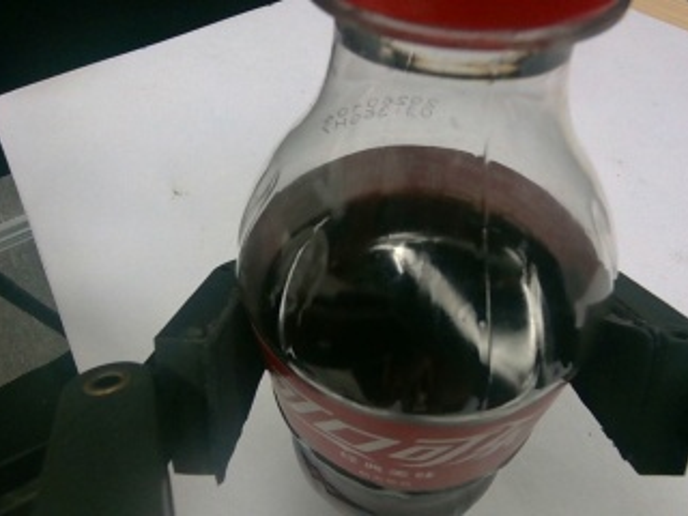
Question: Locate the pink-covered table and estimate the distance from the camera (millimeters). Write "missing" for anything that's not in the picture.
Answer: missing

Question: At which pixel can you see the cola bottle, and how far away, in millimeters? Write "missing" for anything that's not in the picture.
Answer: (x=418, y=291), 68 millimeters

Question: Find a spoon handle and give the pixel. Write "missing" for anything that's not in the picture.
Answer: missing

